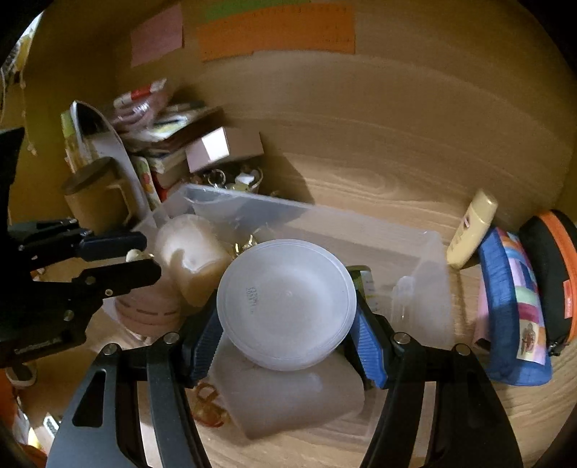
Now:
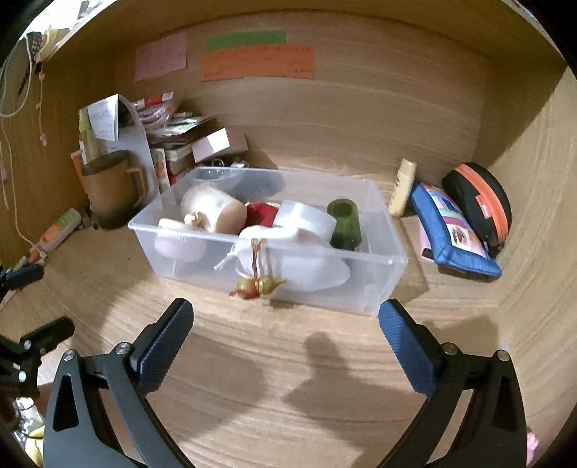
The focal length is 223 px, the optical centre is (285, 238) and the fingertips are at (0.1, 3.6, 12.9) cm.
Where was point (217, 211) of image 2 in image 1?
[190, 272]
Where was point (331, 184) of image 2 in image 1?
[371, 227]
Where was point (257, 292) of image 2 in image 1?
[219, 422]
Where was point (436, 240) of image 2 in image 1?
[499, 347]
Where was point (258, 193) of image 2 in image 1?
[266, 225]
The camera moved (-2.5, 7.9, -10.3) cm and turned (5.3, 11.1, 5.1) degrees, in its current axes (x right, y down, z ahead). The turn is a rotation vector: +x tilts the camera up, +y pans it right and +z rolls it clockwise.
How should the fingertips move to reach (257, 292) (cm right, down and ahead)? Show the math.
Same point in image 1: (219, 422)
Lens distortion: too large to triangulate
Estimated depth ≈ 18.2 cm
Right of the camera ≈ -2.3 cm
Down from the camera ≈ 4.6 cm
From the fingertips = (right, down, depth) - fingertips = (-2.3, 4.6, 18.2) - (0.1, 3.6, 12.9) = (-2.4, 1.0, 5.3) cm
Would closing now pinch that exact spot? no
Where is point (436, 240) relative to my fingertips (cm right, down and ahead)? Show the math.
Same point in image 1: (499, 347)
Lens distortion: too large to triangulate
Estimated depth ≈ 22.6 cm
Right of the camera ≈ 18.4 cm
Down from the camera ≈ 0.2 cm
From the fingertips = (right, down, depth) - fingertips = (18.4, 0.2, 22.6) - (0.1, 3.6, 12.9) = (18.3, -3.4, 9.7) cm
Would closing now pinch that exact spot? no
